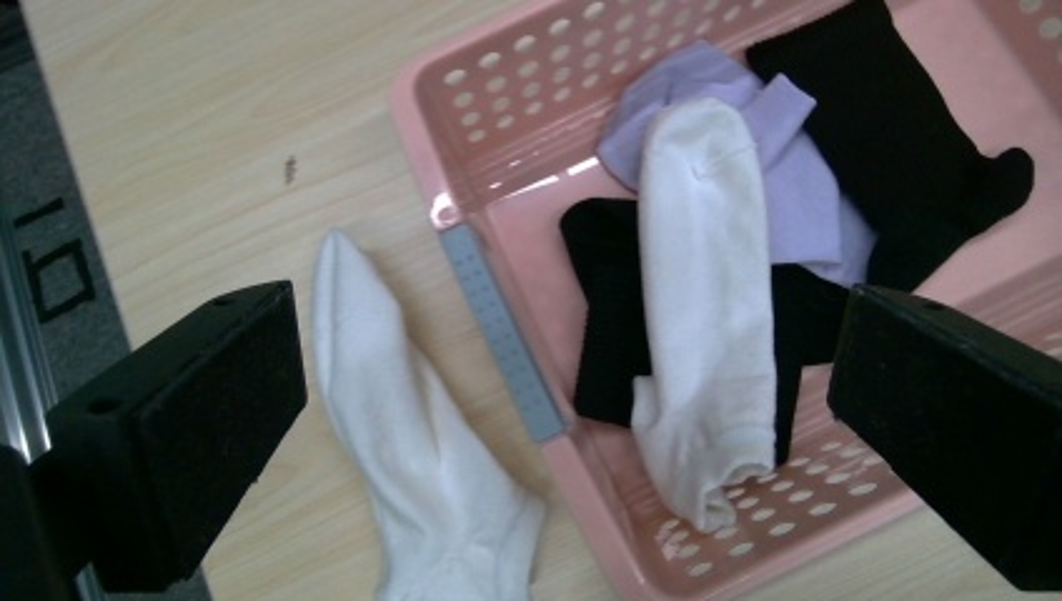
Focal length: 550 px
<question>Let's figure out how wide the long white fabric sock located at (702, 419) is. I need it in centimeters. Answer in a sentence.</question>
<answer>The true width of the long white fabric sock located at (702, 419) is 4.7 cm.</answer>
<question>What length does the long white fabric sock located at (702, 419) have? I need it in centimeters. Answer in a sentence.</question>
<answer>The physical length of the long white fabric sock located at (702, 419) comes to roughly 17.1 cm.</answer>
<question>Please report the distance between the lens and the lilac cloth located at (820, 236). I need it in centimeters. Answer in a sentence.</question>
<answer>Seen from the camera, the lilac cloth located at (820, 236) lies at a depth of 24.4 cm.</answer>
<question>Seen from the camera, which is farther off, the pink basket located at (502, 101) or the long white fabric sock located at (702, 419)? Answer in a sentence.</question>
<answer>Of the pink basket located at (502, 101) and the long white fabric sock located at (702, 419), the one farther from the camera is the pink basket.</answer>
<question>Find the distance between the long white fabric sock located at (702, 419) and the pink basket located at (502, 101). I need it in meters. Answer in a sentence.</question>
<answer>The actual distance between the long white fabric sock located at (702, 419) and the pink basket located at (502, 101) is close to 0.158 m.</answer>
